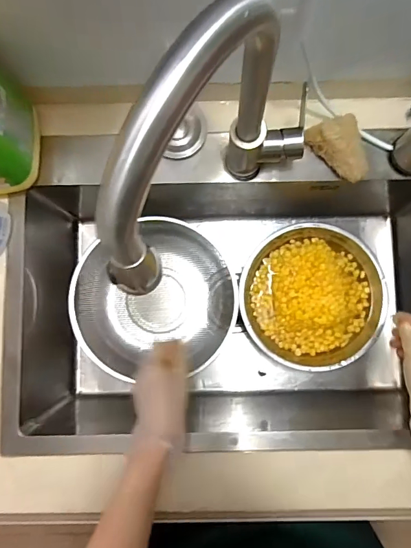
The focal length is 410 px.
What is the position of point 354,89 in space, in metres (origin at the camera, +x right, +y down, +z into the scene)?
(0.221, -0.274, 0.604)

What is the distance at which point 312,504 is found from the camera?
23.47 inches

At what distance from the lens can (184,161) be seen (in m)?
0.61

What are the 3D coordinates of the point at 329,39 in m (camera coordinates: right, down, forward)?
(0.180, -0.342, 0.591)

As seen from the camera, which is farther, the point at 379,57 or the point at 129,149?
the point at 379,57

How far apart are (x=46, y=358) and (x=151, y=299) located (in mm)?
209

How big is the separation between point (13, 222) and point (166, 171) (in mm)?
232

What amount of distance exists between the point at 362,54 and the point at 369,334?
44.4 centimetres

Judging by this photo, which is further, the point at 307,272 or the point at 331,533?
the point at 307,272

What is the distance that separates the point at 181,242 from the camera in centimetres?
78.2

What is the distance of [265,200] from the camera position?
75.6 cm

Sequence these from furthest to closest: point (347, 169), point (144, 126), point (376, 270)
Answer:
point (376, 270) > point (347, 169) > point (144, 126)

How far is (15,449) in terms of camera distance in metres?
0.57

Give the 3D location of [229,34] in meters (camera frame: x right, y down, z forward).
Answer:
(0.013, -0.132, 0.223)

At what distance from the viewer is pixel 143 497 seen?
43.8cm

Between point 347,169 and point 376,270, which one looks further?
point 376,270

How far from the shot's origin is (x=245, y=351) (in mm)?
795

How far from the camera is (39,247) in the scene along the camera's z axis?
70.5 cm

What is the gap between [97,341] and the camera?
731 millimetres

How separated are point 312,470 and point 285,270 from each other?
12.33 inches

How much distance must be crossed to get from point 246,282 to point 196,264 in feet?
0.38

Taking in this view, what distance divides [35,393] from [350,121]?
2.129ft

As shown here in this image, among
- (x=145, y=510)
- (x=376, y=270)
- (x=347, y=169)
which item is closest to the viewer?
(x=145, y=510)
